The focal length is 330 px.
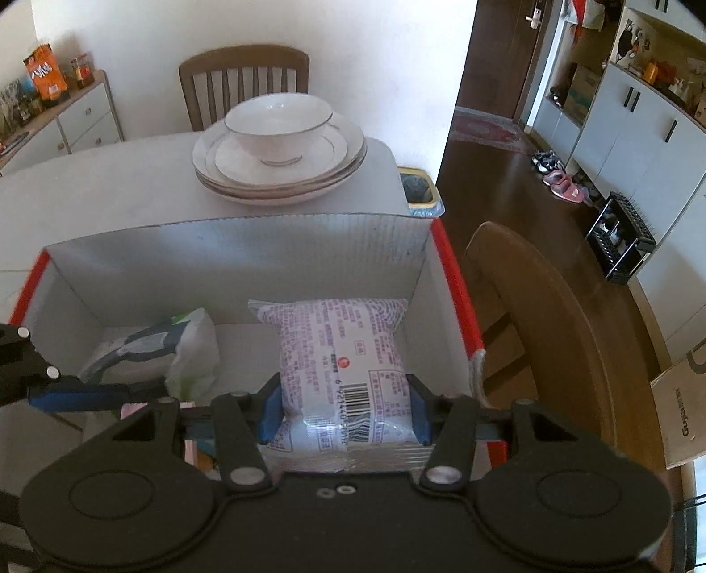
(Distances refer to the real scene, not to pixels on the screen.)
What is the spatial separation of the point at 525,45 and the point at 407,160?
2.063 m

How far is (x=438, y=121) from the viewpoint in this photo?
1.077 metres

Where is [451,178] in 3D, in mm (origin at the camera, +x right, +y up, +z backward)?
(571, 630, -1799)

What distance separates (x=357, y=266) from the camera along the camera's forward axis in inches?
8.64

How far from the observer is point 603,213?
4.743 feet

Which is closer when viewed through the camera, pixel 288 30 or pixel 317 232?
pixel 317 232

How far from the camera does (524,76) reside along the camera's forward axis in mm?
2156

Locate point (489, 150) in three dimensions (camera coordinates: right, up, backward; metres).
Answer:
(0.967, 0.973, -2.086)

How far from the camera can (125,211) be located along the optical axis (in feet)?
1.134

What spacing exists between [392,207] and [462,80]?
2.652 metres

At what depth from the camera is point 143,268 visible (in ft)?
0.649

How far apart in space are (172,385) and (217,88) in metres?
1.110

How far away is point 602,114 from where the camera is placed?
4.758ft

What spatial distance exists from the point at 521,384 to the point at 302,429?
0.979 feet

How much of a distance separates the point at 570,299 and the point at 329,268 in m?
0.223

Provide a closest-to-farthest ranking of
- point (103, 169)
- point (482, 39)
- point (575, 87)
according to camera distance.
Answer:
point (103, 169) < point (575, 87) < point (482, 39)

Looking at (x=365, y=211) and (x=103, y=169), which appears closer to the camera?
(x=365, y=211)

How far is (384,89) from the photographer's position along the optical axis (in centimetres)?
98.6

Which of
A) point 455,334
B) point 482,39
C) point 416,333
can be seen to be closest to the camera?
point 455,334

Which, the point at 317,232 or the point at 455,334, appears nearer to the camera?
the point at 455,334

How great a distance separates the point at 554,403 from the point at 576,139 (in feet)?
7.823

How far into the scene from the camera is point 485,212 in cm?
163.7

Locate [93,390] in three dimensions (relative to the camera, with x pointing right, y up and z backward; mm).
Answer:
(-131, -51, -124)
